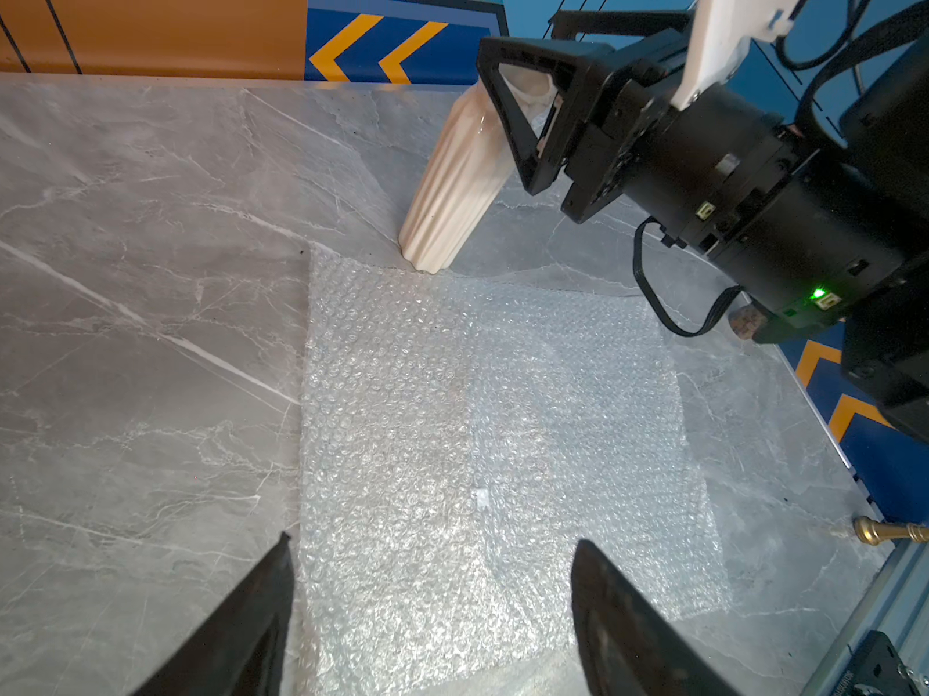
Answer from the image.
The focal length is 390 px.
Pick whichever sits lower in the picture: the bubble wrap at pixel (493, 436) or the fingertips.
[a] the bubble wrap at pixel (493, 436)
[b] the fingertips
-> b
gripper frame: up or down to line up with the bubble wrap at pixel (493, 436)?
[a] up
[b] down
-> b
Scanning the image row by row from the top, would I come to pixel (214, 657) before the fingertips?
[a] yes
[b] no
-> b
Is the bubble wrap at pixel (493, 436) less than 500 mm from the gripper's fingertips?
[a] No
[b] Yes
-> b
